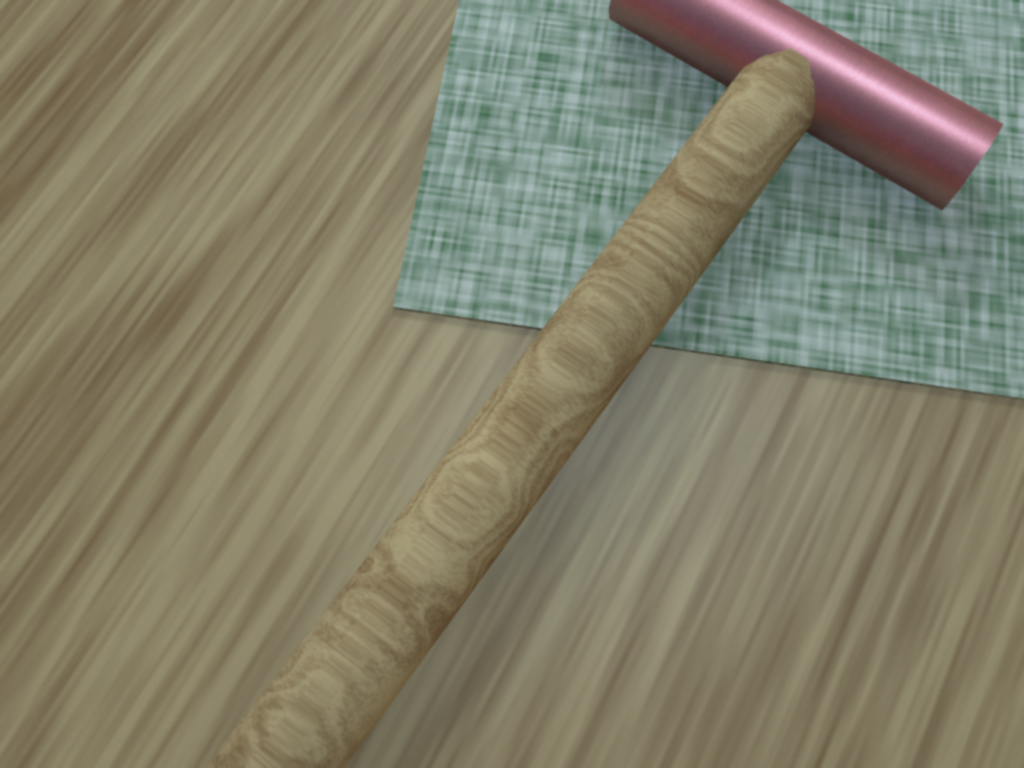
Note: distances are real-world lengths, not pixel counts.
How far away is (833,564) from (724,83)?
0.138 meters

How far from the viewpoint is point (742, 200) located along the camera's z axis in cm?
26.2

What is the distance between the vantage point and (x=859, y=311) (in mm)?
273

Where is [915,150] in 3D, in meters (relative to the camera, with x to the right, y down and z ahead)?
(0.107, -0.062, 0.266)

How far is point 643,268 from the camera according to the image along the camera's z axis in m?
0.249

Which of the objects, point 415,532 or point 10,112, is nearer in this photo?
point 415,532

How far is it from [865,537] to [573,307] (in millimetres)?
94

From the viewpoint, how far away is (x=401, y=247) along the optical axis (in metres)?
0.282

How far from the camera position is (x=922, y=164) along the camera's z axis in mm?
267

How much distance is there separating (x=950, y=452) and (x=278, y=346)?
0.590 feet

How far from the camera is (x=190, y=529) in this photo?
25.4cm

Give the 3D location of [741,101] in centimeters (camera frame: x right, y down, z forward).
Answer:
(6.1, -7.5, 26.7)

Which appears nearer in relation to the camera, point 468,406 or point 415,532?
point 415,532

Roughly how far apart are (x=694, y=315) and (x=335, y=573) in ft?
0.383

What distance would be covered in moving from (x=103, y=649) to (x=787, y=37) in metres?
0.237

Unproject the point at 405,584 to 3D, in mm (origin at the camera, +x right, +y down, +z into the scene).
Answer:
(-24, 44, 223)

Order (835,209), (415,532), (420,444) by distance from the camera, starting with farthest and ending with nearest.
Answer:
(835,209) → (420,444) → (415,532)

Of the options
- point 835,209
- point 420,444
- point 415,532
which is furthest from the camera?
point 835,209

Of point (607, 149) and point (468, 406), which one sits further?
point (607, 149)

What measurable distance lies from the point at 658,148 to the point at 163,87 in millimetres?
148

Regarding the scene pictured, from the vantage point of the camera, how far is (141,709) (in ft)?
0.786

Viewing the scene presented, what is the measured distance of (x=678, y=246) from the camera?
0.253 m

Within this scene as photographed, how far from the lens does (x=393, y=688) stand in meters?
0.223
